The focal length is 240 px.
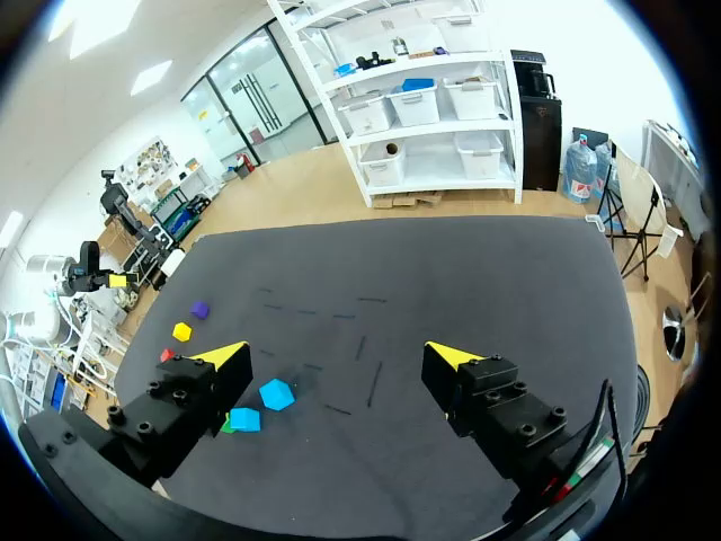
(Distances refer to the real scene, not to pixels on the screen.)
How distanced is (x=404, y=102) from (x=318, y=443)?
1478mm

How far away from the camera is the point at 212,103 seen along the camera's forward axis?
3265mm

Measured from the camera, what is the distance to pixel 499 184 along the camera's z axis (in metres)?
1.25

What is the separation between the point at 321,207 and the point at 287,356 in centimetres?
192.2

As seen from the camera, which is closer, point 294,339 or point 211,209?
point 294,339

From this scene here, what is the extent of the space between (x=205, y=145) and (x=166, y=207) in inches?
67.41

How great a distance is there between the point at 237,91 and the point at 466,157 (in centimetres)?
394.3

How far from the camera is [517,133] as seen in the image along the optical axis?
94.4 centimetres

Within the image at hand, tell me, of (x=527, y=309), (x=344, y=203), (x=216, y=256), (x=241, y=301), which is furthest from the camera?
(x=344, y=203)

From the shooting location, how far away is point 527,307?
23.3 cm

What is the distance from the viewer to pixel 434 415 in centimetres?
20.3

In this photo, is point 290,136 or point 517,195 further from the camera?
point 290,136

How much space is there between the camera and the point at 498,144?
113.7 cm

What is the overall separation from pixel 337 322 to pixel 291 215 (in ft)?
6.74

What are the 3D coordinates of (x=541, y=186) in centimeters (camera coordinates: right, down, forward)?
(138.1, -53.8, 118.9)

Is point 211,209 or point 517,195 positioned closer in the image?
point 517,195

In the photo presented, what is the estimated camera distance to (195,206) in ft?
12.06

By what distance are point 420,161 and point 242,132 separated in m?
3.61

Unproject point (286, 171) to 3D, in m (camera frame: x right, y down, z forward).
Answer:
(-0.863, -1.341, 3.266)

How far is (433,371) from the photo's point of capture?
3.78 inches

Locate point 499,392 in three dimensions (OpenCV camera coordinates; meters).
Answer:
(0.054, 0.045, 0.061)

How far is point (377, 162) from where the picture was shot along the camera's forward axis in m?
1.49

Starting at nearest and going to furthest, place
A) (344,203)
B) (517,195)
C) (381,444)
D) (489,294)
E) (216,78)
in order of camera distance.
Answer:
(381,444)
(489,294)
(517,195)
(344,203)
(216,78)
